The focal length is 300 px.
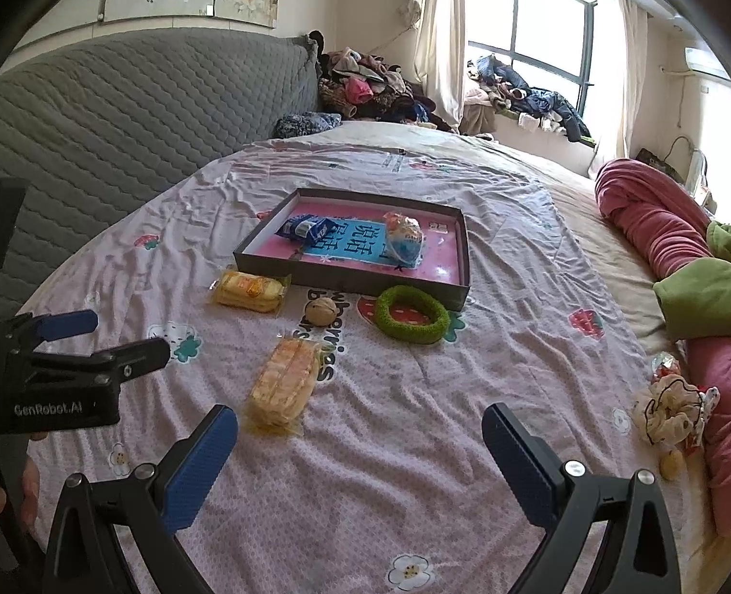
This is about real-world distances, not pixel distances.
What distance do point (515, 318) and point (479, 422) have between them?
0.16 m

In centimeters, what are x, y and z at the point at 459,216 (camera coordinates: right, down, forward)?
(16.3, -14.3, 48.7)

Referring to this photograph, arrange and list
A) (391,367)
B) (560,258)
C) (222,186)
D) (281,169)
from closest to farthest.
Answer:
(391,367), (560,258), (222,186), (281,169)

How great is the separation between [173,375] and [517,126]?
9.785 ft

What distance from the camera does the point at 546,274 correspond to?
41.1cm

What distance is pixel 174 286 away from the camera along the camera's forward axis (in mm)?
344

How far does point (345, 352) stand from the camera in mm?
281

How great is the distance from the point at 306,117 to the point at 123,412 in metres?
1.43

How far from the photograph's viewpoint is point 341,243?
1.424 feet

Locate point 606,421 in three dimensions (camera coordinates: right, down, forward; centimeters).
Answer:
(25.0, 12.1, 20.8)

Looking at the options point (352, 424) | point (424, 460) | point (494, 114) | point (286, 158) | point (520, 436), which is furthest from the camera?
point (494, 114)

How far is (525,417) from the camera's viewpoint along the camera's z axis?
225 millimetres

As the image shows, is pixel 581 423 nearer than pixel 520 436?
No

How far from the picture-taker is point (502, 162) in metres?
1.02

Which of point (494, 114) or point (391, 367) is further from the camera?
point (494, 114)

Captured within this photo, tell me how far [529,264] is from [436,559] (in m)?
0.43

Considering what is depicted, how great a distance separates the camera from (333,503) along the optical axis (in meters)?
0.17

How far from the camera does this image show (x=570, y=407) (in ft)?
0.75

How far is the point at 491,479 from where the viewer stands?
18.1cm

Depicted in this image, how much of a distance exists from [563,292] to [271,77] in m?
1.41

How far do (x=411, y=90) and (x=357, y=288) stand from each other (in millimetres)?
2410

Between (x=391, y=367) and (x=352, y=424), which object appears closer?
(x=352, y=424)

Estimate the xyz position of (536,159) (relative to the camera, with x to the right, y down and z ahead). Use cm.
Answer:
(89.8, -74.7, 124.9)
